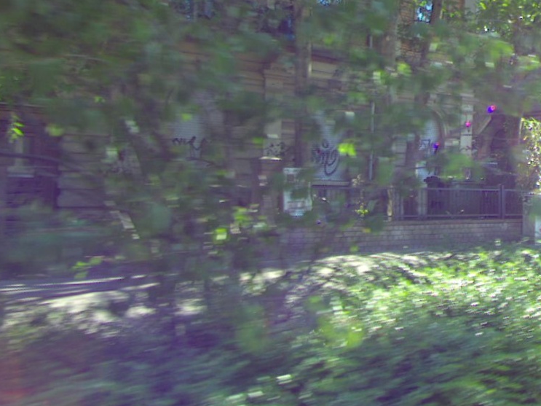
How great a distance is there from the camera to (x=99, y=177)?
3494mm

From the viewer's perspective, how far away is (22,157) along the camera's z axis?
9.16 feet

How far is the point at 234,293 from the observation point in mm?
7981

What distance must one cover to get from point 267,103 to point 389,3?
88 cm

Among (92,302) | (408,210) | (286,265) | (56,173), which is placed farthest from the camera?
(408,210)

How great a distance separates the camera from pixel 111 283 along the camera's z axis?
861 centimetres

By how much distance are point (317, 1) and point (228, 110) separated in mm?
554

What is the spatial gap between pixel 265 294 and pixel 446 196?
736 cm

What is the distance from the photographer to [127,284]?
8.53 meters

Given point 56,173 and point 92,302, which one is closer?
point 56,173

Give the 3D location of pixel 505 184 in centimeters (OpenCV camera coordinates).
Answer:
(491, -36, 1457)

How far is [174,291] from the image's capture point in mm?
8115

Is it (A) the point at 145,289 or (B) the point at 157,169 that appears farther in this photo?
(A) the point at 145,289

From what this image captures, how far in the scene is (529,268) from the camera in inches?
183

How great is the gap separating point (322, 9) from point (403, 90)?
2.36 feet

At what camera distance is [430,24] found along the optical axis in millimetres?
3537

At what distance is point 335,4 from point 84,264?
1.59m

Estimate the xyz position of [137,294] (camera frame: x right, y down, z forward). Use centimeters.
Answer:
(-141, 94, 809)

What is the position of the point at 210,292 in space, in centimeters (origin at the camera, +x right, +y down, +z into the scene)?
(-63, 94, 811)

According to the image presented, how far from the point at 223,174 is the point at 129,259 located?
0.56 meters

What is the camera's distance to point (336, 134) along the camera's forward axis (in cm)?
312

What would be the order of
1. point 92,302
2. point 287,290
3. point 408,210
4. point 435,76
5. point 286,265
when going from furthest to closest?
point 408,210
point 286,265
point 287,290
point 92,302
point 435,76

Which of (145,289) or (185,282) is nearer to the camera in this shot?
(145,289)
